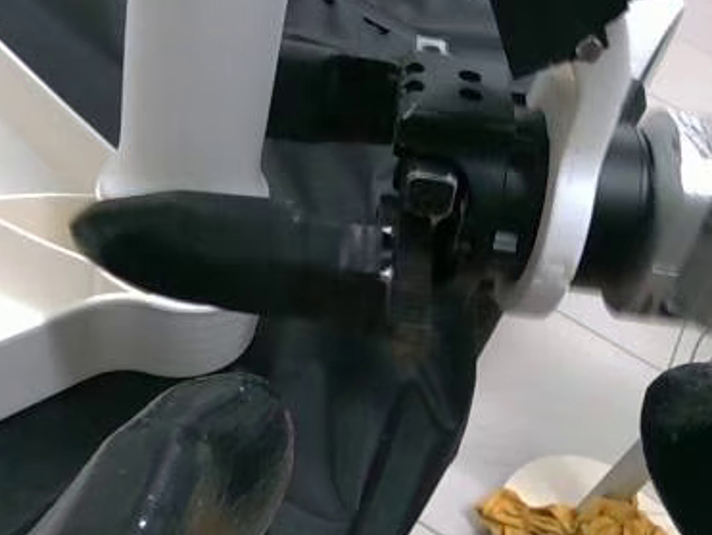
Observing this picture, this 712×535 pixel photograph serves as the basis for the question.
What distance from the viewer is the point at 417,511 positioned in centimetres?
28.2

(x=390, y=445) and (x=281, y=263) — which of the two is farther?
(x=390, y=445)

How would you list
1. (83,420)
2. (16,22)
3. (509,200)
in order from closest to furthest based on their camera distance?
(509,200) < (83,420) < (16,22)

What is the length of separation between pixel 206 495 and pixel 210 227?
13.0cm

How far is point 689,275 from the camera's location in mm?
193

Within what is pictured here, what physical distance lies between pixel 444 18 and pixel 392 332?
36.0 centimetres

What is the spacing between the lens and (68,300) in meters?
0.248

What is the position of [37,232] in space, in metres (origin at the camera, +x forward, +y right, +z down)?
(0.256, -0.099, -0.010)

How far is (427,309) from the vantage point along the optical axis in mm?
191

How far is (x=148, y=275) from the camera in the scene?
0.672ft

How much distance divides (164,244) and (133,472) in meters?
0.135

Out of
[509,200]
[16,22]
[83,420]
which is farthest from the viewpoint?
[16,22]

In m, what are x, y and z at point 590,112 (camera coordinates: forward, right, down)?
(0.179, 0.053, -0.034)

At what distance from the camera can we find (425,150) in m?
0.191

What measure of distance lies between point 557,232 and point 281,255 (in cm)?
6.6

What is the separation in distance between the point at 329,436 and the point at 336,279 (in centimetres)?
9.7

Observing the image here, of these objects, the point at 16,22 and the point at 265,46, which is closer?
the point at 265,46

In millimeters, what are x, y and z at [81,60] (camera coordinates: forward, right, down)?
(379, -124, -93)

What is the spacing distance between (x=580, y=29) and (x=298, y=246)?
0.263 ft

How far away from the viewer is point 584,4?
0.168 metres

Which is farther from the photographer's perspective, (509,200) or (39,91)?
(39,91)

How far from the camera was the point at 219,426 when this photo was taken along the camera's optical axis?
0.084 meters

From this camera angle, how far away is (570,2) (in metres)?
0.168
